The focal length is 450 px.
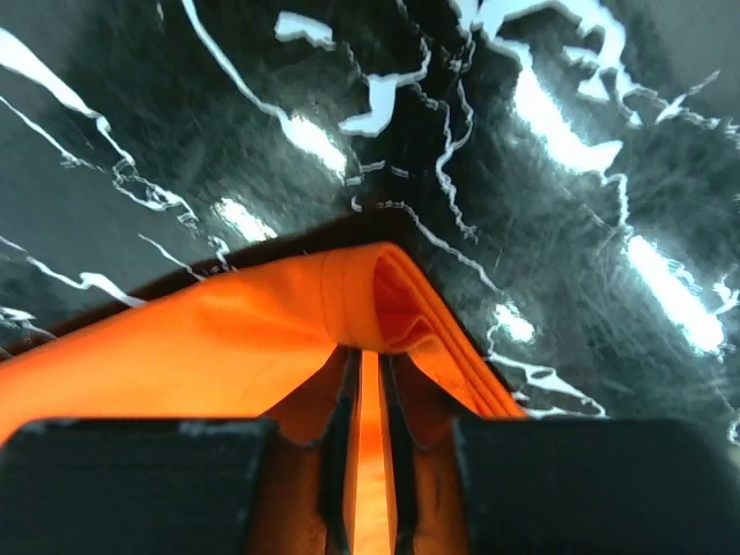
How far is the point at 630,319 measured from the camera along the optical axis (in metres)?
0.132

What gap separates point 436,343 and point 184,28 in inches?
3.98

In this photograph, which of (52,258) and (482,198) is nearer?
(482,198)

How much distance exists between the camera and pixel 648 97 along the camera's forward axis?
0.089 m

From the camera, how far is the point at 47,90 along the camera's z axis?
10.2cm

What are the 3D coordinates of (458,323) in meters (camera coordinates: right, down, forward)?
(0.026, 0.013, 0.142)

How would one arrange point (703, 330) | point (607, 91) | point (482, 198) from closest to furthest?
point (607, 91)
point (482, 198)
point (703, 330)

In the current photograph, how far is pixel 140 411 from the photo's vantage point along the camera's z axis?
0.573ft

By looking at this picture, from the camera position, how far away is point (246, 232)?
125 mm

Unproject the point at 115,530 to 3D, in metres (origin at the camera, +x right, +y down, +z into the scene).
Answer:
(-0.017, 0.016, 0.030)

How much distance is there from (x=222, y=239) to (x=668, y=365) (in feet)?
0.473

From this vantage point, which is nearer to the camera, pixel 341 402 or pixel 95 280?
pixel 341 402

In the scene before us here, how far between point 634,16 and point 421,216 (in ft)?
0.190

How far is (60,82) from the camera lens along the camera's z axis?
3.96 inches

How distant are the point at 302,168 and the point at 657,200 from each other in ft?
0.274

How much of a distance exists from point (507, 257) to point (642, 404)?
88 millimetres

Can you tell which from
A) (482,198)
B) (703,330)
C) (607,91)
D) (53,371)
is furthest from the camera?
(53,371)

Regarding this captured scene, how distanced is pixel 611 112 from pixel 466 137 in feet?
0.096

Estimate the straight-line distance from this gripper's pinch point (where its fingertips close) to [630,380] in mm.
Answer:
89

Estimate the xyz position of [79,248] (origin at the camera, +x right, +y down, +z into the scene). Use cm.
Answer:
(-9.1, -1.1, 13.8)

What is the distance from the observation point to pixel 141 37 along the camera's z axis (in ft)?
0.301

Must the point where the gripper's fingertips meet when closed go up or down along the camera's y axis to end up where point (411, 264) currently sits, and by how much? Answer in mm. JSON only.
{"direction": "up", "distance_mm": 24}

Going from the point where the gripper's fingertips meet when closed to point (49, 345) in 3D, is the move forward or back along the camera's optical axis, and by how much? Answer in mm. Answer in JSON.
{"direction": "forward", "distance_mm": 21}

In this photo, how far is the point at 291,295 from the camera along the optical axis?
12.8 centimetres

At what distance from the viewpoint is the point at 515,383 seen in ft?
0.525

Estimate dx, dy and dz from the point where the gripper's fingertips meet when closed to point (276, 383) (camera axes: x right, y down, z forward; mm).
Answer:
(-33, 17, 13)

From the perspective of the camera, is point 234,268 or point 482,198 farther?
point 234,268
